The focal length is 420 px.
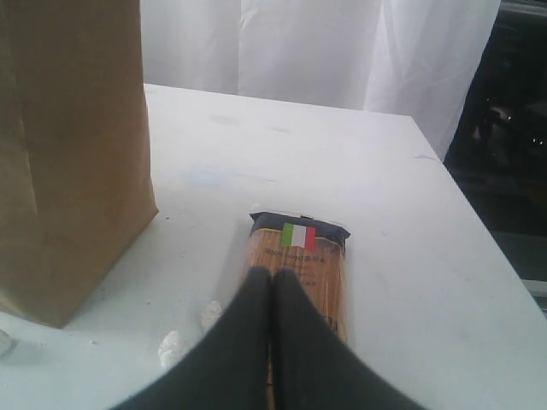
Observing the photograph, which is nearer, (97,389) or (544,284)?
(97,389)

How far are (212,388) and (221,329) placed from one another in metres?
0.020

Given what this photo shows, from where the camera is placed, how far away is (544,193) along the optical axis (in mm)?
1775

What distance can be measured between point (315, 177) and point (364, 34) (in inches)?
13.53

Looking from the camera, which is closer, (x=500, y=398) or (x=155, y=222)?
(x=500, y=398)

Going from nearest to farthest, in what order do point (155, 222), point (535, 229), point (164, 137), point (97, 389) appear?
point (97, 389), point (155, 222), point (164, 137), point (535, 229)

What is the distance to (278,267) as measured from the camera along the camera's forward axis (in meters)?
0.324

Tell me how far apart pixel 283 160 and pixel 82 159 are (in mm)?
301

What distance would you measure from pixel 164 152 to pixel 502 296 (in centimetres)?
38.9

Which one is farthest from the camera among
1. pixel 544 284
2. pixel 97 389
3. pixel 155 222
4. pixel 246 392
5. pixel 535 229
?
pixel 535 229

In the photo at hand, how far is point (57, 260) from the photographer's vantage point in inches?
10.60

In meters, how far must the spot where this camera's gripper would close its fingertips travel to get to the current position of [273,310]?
0.017

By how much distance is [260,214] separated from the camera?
1.280ft

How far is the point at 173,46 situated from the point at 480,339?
0.653m

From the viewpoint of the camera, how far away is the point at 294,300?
0.096 metres

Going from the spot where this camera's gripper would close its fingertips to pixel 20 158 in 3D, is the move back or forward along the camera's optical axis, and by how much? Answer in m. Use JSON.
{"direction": "forward", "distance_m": 0.109}

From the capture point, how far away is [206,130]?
585 millimetres

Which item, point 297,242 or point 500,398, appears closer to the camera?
point 500,398

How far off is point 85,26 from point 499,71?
1.487 m

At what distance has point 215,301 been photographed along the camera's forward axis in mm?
323

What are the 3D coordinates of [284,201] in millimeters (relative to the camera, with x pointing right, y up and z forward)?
(13, -15, 455)

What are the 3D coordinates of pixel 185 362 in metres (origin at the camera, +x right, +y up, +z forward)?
(-0.014, -0.029, 0.069)

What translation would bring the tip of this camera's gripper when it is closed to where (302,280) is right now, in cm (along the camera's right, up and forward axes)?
(2.1, -3.6, 19.4)

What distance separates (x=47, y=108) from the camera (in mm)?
228

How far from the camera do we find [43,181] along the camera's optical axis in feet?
0.793

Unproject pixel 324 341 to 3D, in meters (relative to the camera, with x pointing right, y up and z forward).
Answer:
(0.010, -0.029, 0.079)

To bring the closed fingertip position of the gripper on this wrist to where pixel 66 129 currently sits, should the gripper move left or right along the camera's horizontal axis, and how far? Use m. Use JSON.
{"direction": "left", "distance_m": 0.120}
